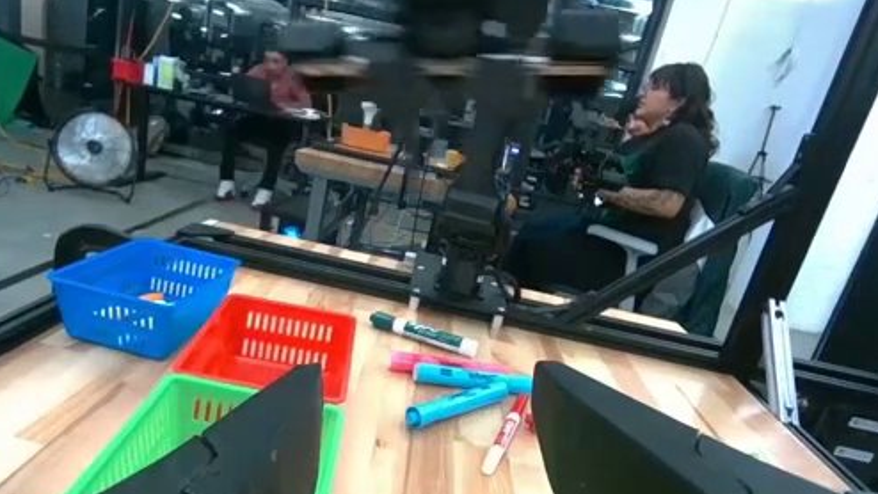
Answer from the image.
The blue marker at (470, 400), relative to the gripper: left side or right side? Relative to my fingers, the blue marker at (470, 400) is on my right.
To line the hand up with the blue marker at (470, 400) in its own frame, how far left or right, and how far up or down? In the gripper's own frame, pointing the fingers straight at the blue marker at (470, 400) calls for a shift of 6.6 cm to the right and 20.3 cm down.
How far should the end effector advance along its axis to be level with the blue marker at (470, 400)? Ignoring sideways offset, the blue marker at (470, 400) is ahead of the fingertips along the approach axis by 34.0 cm.
